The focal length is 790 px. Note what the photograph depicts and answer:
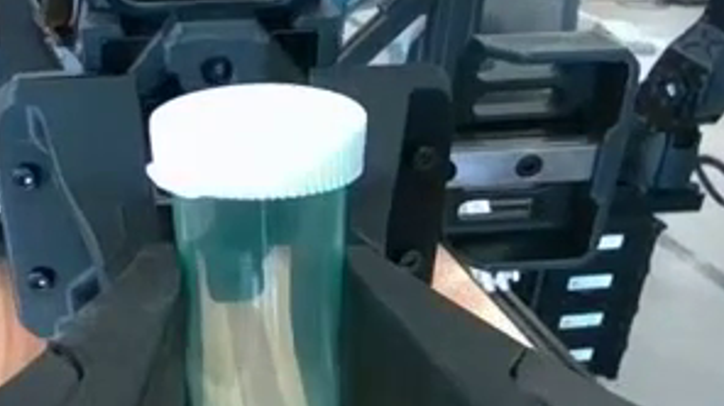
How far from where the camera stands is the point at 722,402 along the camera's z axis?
2.088 meters

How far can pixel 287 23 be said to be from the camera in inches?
7.28

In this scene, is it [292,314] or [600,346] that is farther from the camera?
[600,346]

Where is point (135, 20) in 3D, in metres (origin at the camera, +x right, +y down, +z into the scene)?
(-0.051, -0.041, 0.172)

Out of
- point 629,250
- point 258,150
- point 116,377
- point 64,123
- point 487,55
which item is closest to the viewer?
point 116,377

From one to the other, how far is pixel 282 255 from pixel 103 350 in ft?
0.107

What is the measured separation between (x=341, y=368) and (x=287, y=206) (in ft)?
0.071

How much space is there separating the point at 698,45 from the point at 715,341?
1746 millimetres

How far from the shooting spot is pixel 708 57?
76.4cm

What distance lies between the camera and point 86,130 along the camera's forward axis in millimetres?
161

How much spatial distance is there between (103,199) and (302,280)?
0.077 metres

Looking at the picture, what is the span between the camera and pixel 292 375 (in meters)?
0.107

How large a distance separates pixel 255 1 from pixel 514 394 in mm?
129

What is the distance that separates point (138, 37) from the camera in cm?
17.5

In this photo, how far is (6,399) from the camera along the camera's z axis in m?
0.061

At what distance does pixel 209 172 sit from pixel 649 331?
2.391m

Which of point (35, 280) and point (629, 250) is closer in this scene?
point (35, 280)

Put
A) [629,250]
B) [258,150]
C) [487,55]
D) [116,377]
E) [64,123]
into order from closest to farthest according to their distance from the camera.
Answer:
[116,377], [258,150], [64,123], [487,55], [629,250]

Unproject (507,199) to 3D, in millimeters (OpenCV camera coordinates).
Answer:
(33, -1, 201)

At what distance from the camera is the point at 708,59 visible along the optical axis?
76.3cm

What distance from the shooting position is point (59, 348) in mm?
71

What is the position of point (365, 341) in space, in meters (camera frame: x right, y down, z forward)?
(0.000, 0.016, 0.093)
